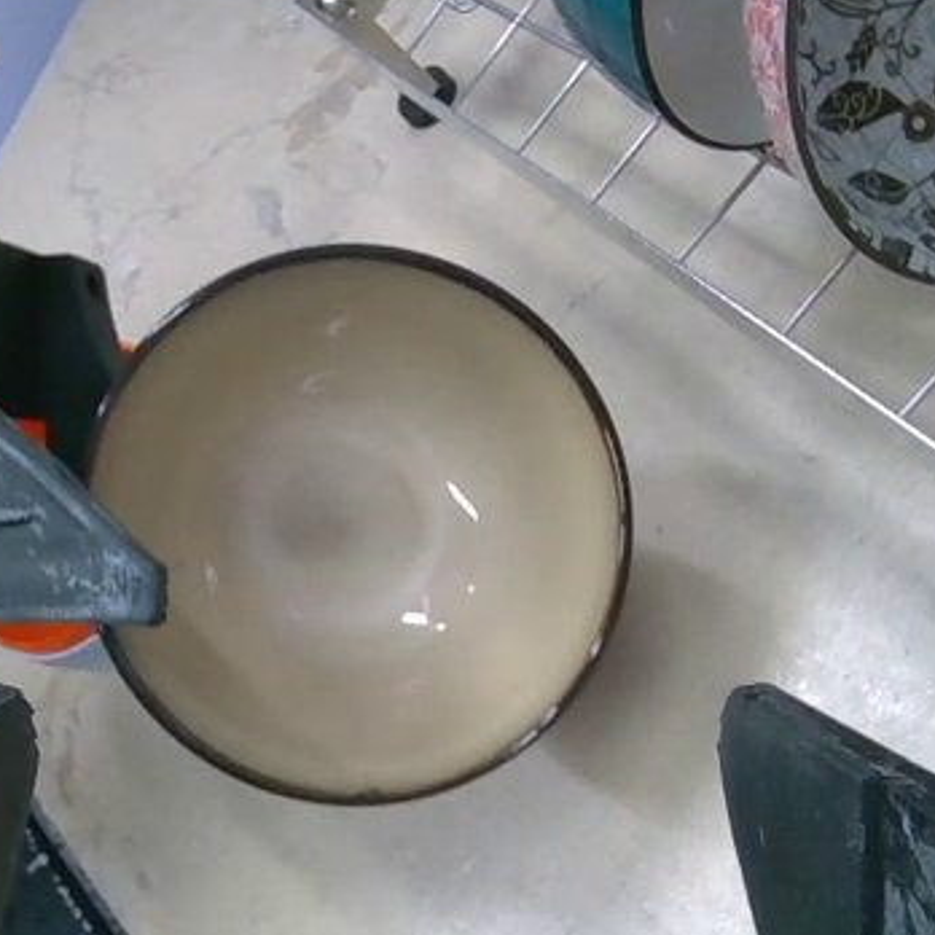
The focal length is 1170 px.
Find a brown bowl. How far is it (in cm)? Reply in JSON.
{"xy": [355, 458], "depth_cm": 30.0}
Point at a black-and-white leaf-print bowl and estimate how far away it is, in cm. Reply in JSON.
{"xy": [933, 17], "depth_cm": 25.0}
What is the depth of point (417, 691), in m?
0.296
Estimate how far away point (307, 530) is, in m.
0.299
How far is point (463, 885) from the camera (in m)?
0.338
